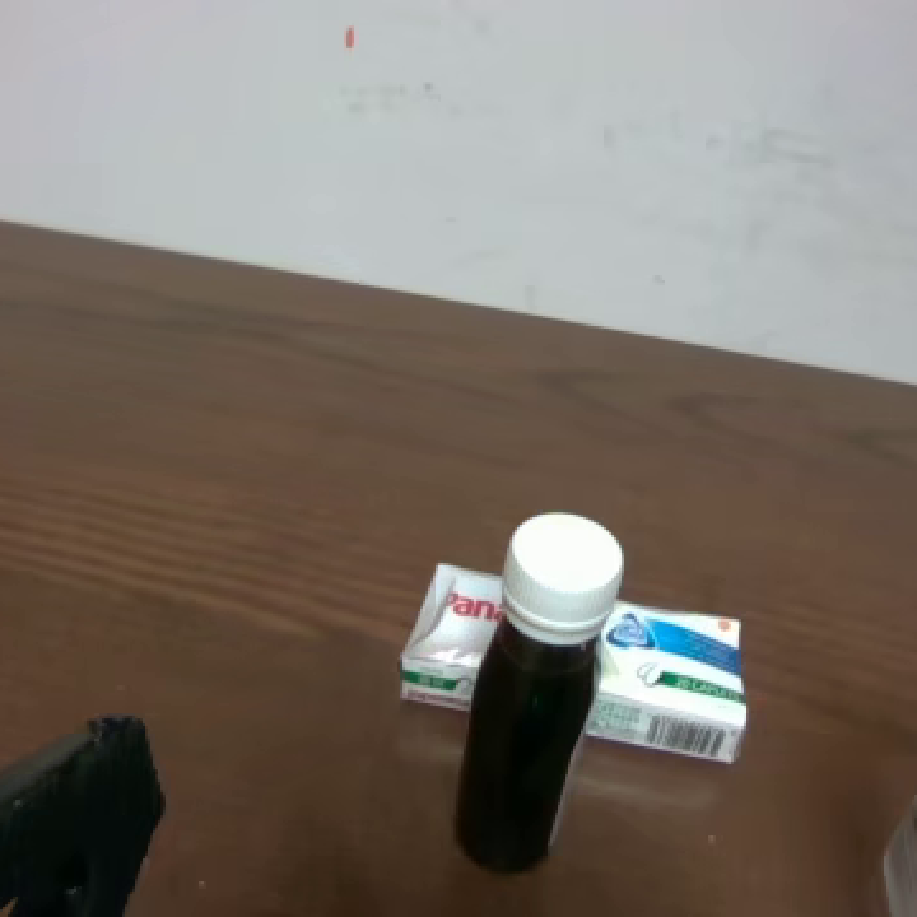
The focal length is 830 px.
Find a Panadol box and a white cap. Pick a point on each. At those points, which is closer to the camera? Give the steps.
Panadol box: pixel (671, 704), depth ≈ 28.1 cm
White cap: pixel (564, 561), depth ≈ 20.9 cm
Comparison: 20.9 < 28.1
Closer to the camera: white cap
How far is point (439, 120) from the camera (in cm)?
56.0
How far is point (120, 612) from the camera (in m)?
0.32
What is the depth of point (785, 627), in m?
0.36
